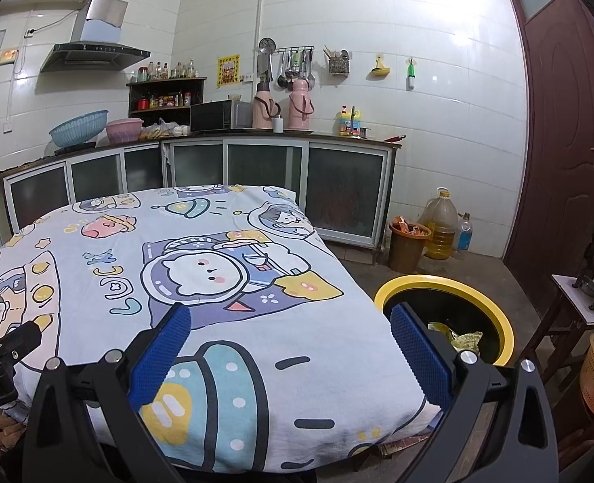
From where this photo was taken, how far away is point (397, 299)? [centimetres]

Approx. 44.0 cm.

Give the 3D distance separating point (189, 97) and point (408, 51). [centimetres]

Approx. 210.2 cm.

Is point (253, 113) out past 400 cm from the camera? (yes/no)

No.

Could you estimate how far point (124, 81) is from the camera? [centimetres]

Approx. 159.7 cm.

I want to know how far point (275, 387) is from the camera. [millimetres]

Approx. 181 mm.

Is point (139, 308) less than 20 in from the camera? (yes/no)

Yes.

